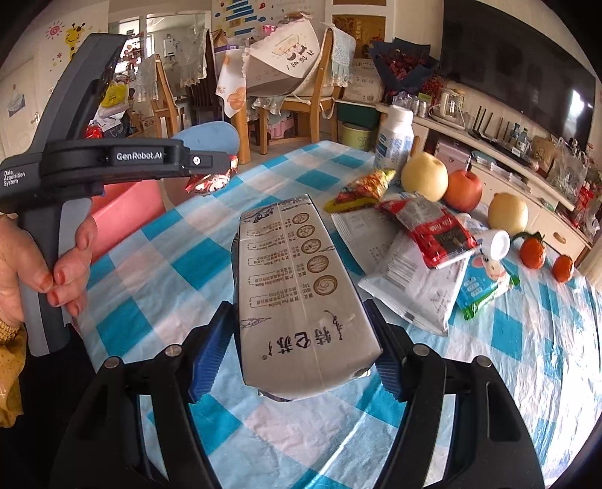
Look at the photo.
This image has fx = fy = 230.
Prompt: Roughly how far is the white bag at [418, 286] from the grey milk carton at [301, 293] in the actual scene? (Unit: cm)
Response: 13.8 centimetres.

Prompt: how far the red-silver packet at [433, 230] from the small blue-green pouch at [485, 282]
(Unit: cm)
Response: 9.7 centimetres.

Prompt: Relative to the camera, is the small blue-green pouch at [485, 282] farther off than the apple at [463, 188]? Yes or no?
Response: No.

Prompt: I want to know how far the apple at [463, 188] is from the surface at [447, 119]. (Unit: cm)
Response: 111.5 centimetres.

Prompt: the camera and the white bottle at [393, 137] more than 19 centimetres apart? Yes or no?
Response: Yes.

